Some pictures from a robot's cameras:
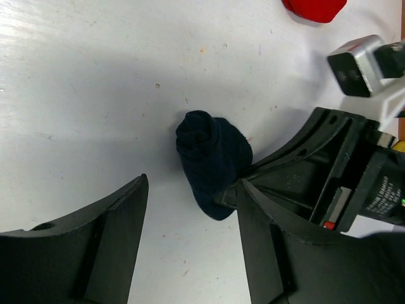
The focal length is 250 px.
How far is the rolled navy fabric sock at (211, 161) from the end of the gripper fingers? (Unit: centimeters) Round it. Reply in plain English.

The Euclidean distance from the gripper fingertips to the rolled navy fabric sock at (211, 161) is 3 cm.

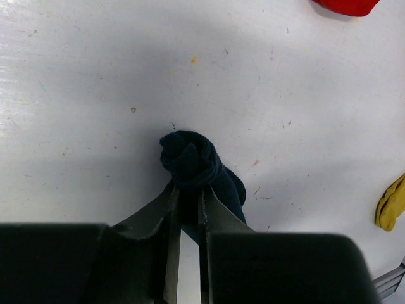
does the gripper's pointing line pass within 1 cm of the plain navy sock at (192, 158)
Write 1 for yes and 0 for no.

0

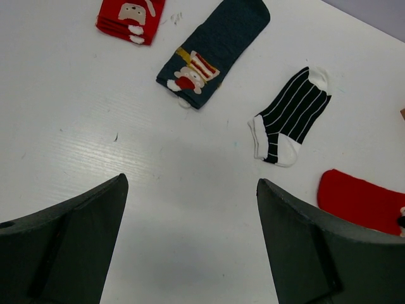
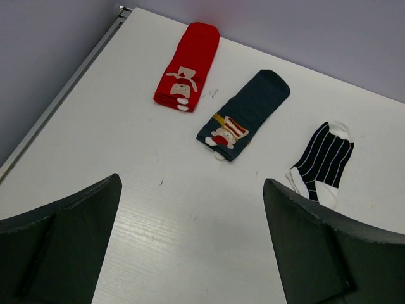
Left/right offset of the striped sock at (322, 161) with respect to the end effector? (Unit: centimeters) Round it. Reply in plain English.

The TCP must translate sideways to align with the striped sock at (322, 161), by 23 cm right.

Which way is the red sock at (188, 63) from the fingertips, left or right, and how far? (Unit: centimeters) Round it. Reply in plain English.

Seen from the wrist camera, the red sock at (188, 63) is offset from the fingertips by 3 cm left.

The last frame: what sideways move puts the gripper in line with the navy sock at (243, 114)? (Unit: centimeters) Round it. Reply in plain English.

The side offset from the fingertips to the navy sock at (243, 114) works out to 8 cm right.

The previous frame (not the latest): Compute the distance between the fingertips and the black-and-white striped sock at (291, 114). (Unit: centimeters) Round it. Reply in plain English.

The distance from the fingertips to the black-and-white striped sock at (291, 114) is 31 cm.

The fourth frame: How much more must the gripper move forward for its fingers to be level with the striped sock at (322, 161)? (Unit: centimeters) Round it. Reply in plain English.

Measured along the approach axis, the fingertips are short of the striped sock at (322, 161) by 20 cm.

